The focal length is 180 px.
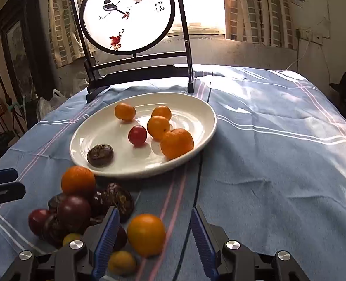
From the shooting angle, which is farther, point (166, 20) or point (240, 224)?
point (166, 20)

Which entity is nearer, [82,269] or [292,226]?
[82,269]

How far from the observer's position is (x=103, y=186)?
0.21 metres

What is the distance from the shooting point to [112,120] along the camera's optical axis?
0.38 m

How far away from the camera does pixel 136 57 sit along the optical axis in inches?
20.98

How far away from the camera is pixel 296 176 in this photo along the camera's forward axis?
205mm

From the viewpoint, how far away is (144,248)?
0.444 ft

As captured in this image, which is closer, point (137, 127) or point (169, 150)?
point (169, 150)

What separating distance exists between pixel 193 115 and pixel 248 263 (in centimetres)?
29.8

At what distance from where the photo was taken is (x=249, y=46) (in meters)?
0.99

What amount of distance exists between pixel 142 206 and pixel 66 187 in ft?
0.30

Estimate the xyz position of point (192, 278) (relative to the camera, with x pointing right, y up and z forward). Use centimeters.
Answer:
(2.0, -12.0, 12.4)

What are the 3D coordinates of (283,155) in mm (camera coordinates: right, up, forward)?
(176, -17, 245)

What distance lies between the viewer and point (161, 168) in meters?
0.21

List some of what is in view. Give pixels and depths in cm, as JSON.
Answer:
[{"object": "orange", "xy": [146, 234], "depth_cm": 13.9}, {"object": "dark wrinkled passion fruit", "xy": [99, 155], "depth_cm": 25.1}, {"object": "white oval plate", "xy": [201, 112], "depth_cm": 32.7}, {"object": "round painted screen", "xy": [128, 13], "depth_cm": 44.6}, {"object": "red cherry tomato", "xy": [137, 135], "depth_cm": 28.6}]

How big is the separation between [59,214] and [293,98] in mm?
564

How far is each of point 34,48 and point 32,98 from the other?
52.6 centimetres

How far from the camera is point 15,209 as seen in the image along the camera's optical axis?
0.656 ft
